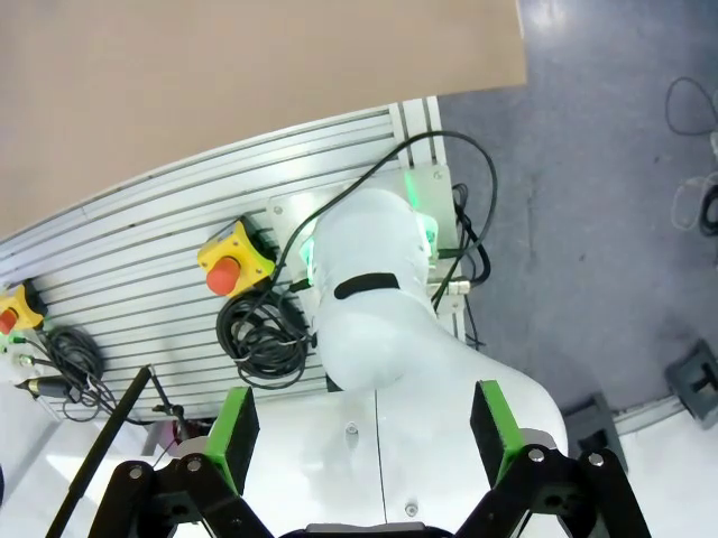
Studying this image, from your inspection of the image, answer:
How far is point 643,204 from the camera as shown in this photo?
132.1cm

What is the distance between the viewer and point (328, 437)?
0.247 m

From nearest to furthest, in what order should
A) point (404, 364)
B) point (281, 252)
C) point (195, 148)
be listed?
1. point (404, 364)
2. point (195, 148)
3. point (281, 252)

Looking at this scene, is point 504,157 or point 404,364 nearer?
point 404,364

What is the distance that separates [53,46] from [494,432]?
0.468 m

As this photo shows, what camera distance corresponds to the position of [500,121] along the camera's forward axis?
117.2cm

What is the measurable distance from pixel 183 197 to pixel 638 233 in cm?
164.2

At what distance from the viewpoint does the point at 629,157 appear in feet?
3.996

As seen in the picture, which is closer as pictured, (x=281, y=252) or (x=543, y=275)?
(x=281, y=252)

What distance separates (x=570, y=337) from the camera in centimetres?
167.9

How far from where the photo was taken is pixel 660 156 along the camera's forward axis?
1.209 metres

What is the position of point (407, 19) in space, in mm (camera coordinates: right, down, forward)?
(41, -214, 291)

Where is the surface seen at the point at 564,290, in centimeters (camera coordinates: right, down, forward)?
(84.7, 5.7, 153.4)

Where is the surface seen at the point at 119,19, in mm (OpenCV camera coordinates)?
(-217, -234, 270)

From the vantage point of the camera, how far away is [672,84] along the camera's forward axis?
1.049 metres

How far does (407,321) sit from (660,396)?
264.8 cm

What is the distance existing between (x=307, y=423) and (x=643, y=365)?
2.294m

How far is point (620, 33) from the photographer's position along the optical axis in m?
0.974

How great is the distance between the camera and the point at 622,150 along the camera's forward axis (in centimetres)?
120.6

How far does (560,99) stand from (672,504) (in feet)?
7.697

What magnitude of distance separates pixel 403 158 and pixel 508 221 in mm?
991

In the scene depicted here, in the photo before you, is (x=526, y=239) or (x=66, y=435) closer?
(x=66, y=435)

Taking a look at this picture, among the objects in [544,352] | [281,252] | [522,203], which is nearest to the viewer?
[281,252]
